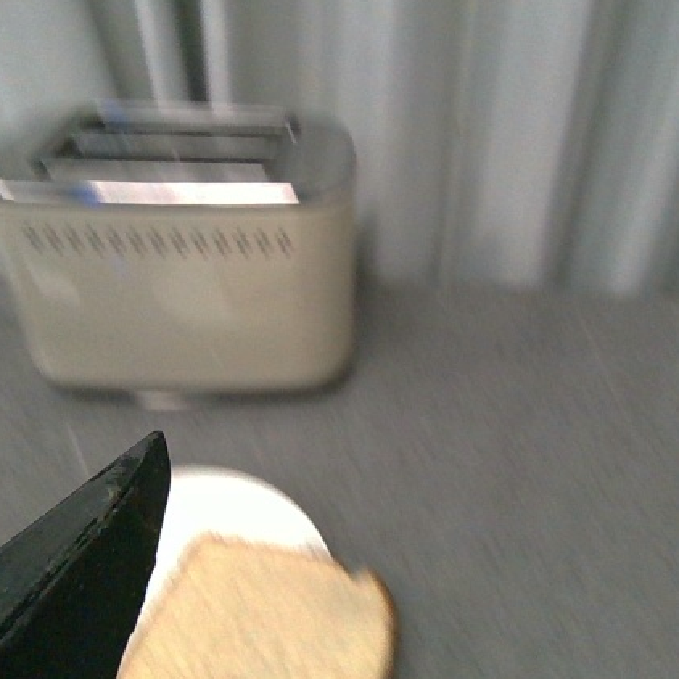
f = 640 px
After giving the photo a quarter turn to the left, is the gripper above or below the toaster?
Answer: Above
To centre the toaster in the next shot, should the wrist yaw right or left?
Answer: Left
